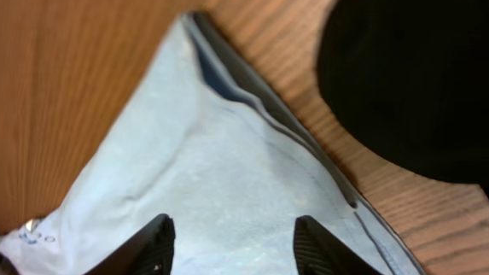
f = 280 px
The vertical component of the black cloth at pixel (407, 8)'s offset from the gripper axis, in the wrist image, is 6.9 cm up.
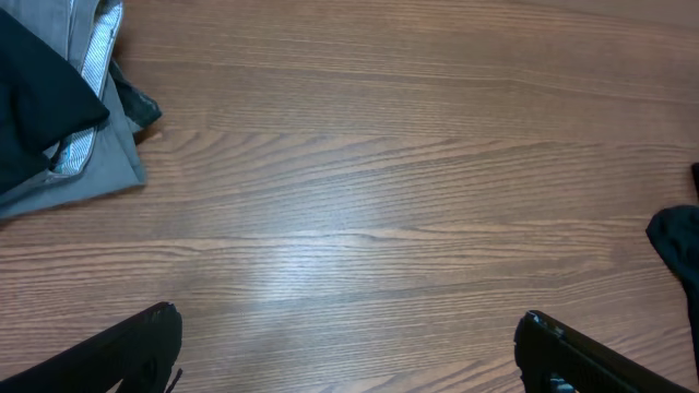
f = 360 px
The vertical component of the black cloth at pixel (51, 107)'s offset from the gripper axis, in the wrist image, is 1.1 cm up.
